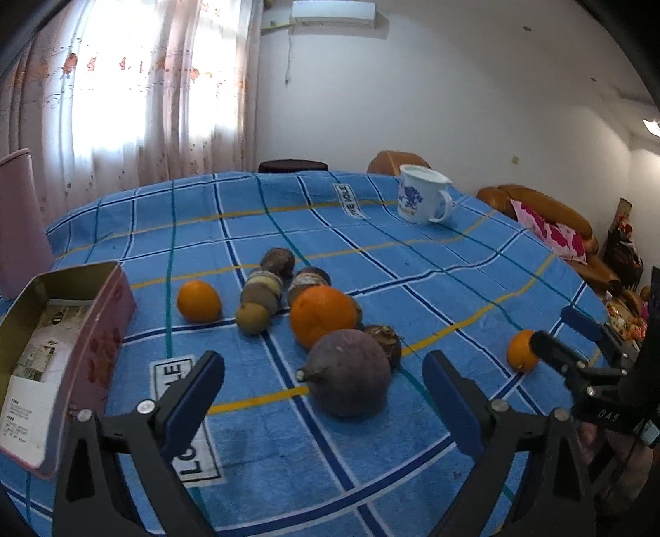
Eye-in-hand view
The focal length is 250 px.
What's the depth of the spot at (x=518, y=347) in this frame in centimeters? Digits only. 16.3
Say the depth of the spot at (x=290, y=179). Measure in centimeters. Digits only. 42.6
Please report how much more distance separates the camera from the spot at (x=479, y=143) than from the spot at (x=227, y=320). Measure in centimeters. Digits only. 175.2
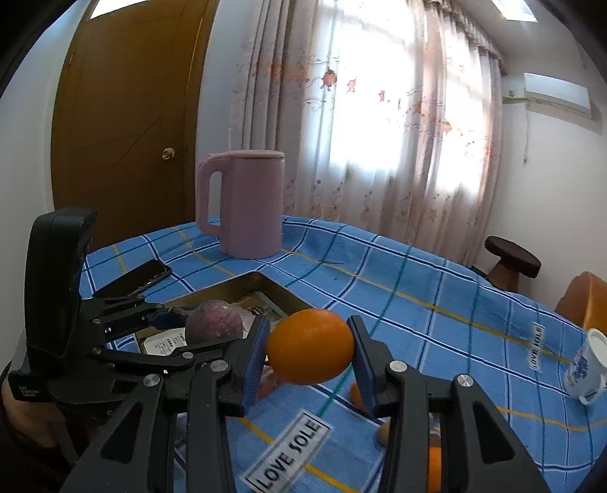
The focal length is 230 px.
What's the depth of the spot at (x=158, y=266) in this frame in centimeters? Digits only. 38.3
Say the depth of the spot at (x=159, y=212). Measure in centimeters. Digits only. 94.2
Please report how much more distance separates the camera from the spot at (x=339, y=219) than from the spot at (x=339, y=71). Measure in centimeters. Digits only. 43.0
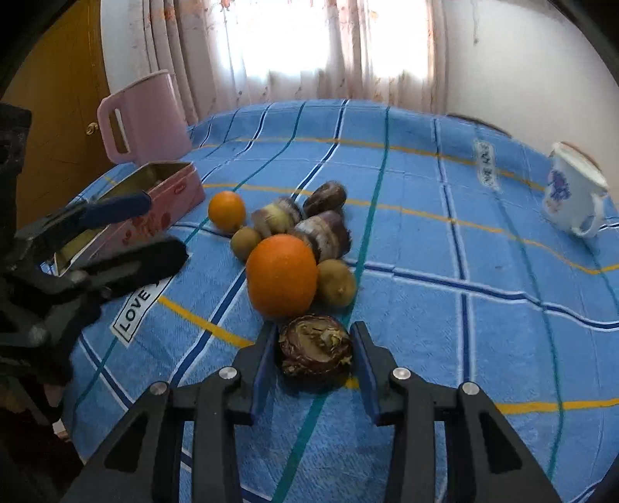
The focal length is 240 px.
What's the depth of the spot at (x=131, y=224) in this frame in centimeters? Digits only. 18.1
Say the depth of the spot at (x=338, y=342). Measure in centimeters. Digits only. 10.5
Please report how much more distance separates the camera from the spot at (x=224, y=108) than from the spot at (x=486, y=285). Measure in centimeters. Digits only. 73.2
